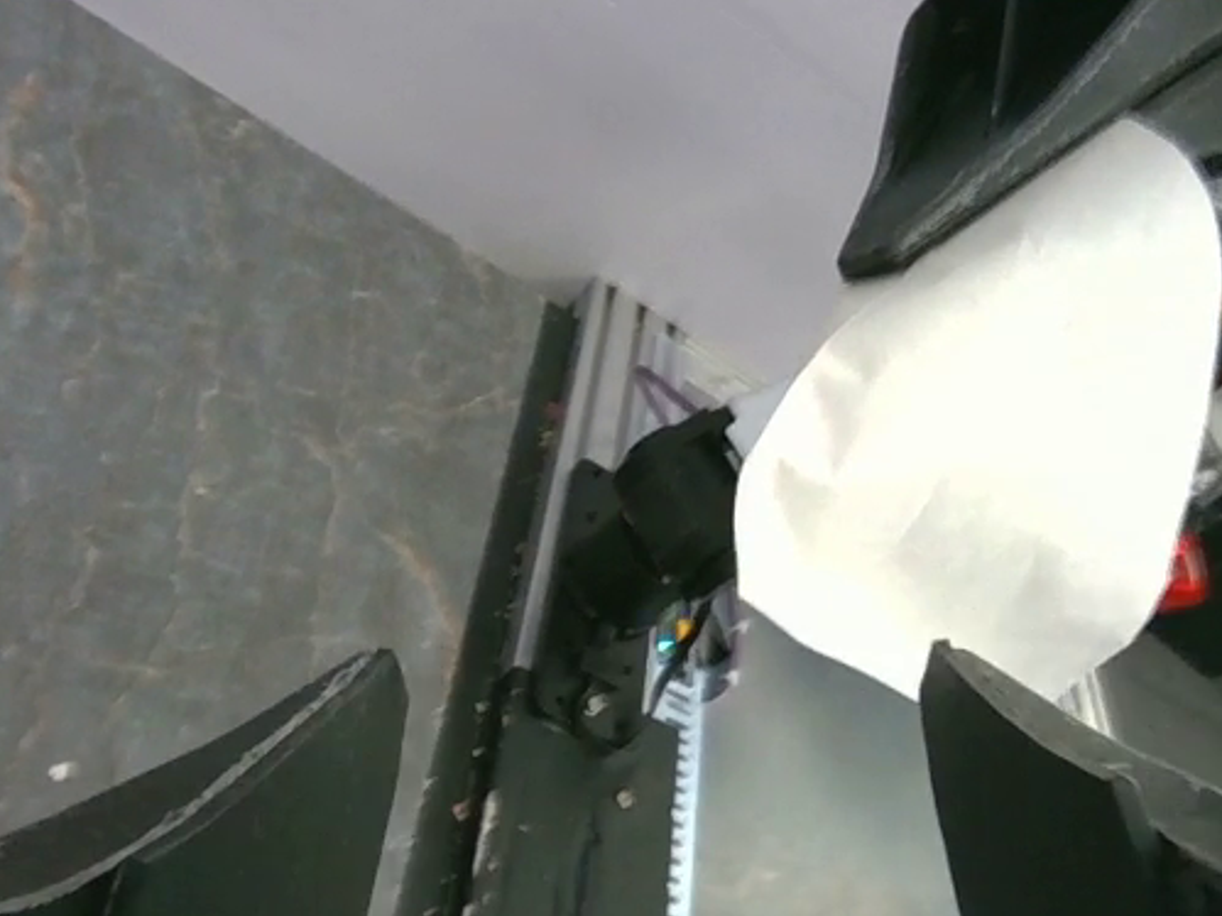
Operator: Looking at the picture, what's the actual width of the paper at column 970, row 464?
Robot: 6.8 centimeters
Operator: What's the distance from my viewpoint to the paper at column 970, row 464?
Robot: 17.9 centimeters
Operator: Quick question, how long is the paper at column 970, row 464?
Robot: 10.1 centimeters
